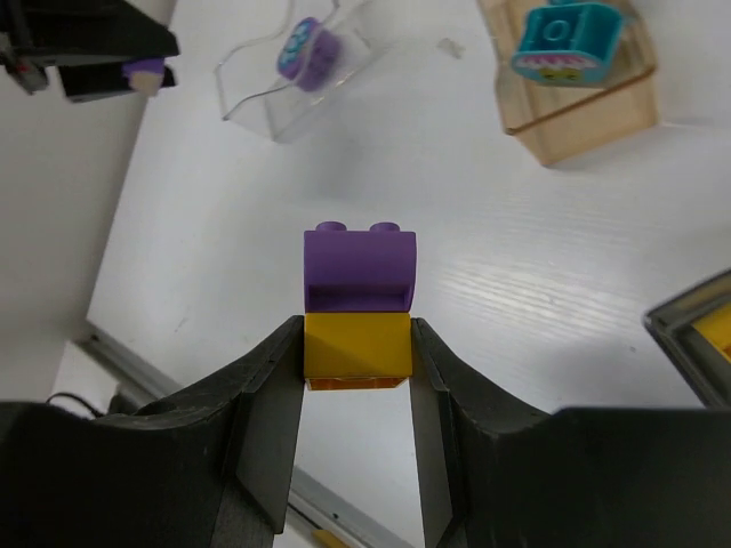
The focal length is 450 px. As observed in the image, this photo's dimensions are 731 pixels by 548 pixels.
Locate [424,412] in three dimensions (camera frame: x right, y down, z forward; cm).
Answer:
(1.1, 3.1, 9.7)

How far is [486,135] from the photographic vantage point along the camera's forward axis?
342mm

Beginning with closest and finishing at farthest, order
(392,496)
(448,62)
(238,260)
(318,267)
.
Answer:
(318,267) → (392,496) → (448,62) → (238,260)

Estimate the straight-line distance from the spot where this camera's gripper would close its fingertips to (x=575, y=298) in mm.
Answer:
189

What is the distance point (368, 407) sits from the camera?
36.0cm

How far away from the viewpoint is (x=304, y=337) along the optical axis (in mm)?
131

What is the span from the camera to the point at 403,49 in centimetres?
40.7

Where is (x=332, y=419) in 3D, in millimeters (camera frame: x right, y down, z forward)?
(-36, 126, 379)

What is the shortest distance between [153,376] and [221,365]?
0.140 meters

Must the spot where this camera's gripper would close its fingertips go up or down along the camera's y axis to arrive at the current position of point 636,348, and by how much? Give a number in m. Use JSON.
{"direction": "down", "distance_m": 0.026}

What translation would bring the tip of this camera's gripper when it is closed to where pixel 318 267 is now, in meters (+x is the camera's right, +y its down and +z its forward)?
(-0.010, -0.020, -0.025)

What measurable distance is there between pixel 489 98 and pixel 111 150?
622 millimetres

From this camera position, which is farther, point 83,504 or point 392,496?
point 392,496

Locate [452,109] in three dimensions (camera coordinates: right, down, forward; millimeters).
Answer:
(63, -131, 363)

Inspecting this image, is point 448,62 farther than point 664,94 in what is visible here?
Yes

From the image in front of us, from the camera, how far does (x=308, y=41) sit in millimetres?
433

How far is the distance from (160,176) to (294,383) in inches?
24.21

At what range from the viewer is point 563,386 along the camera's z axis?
27.8cm

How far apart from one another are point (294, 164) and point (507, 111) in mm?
257

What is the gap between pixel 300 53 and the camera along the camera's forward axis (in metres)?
0.439

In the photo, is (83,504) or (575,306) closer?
(83,504)

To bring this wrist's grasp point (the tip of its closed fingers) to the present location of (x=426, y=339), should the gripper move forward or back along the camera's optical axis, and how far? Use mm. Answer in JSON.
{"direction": "back", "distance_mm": 30}

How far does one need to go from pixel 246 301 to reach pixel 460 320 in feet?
0.811

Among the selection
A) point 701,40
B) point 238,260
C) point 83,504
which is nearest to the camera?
point 83,504

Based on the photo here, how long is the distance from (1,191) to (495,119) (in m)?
0.662

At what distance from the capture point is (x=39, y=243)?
2.143ft

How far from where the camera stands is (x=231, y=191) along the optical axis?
0.526 metres
